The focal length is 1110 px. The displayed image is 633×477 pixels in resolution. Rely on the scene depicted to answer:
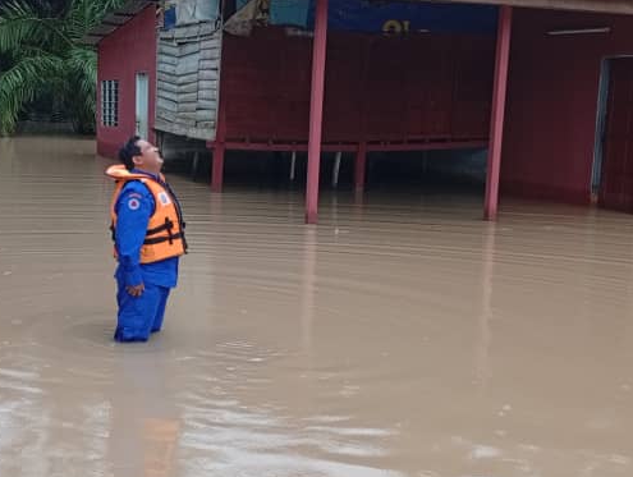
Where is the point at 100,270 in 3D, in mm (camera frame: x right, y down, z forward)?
(-1865, 279, 9514)

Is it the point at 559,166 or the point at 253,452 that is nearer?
the point at 253,452

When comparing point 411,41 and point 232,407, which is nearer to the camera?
point 232,407

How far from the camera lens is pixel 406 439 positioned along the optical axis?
5.50 m

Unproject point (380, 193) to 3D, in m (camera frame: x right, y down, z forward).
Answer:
(0.95, -0.68, 17.09)

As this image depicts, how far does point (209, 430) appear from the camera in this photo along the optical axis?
5469 millimetres

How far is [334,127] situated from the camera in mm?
17244

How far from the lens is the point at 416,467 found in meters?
5.13

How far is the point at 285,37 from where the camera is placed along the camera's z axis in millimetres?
16511

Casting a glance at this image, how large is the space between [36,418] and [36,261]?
4.47 metres

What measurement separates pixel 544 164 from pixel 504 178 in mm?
862

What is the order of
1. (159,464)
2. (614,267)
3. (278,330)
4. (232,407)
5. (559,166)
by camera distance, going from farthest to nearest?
(559,166)
(614,267)
(278,330)
(232,407)
(159,464)

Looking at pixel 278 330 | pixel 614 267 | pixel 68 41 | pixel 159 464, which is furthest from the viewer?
pixel 68 41

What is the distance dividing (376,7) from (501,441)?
11927 mm

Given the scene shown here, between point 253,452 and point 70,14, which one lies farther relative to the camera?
point 70,14

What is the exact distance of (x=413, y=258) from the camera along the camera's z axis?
10879mm

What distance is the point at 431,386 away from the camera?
6423mm

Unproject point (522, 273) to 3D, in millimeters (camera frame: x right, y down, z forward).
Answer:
(1840, 310, 10362)

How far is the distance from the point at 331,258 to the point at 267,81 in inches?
253

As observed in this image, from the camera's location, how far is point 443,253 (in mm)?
11247

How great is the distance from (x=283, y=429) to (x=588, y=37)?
460 inches

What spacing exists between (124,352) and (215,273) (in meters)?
3.00

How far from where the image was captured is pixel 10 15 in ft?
93.0
